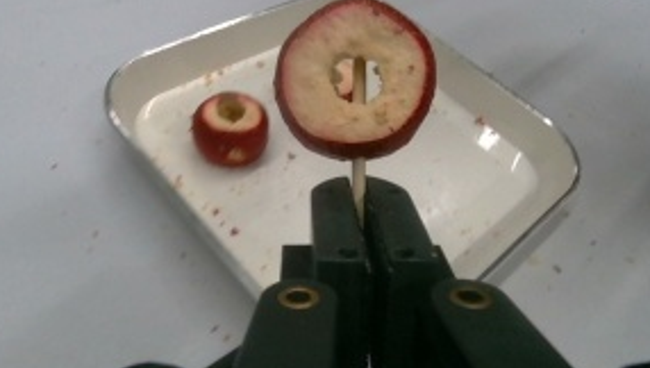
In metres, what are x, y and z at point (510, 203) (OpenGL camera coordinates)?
(0.075, -0.008, -0.204)

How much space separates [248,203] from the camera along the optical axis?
0.589ft

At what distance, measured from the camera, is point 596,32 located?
310mm

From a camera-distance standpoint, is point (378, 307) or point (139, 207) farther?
point (139, 207)

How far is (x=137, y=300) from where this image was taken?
6.00 inches

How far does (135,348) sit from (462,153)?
150mm

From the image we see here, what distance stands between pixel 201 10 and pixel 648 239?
0.760 feet

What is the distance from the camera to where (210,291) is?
159 mm

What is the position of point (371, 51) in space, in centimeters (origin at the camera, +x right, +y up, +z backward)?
(0.7, 2.1, -7.9)

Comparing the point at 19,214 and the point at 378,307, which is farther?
the point at 19,214

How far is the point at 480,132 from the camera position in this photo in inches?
8.94

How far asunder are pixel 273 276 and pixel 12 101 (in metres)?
0.130

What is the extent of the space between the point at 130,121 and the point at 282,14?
91 mm

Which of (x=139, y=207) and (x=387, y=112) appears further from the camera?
(x=139, y=207)

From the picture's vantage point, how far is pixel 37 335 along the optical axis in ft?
0.461

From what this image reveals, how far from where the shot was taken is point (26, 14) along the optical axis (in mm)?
226

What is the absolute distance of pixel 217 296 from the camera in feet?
0.520

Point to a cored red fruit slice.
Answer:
(353,78)
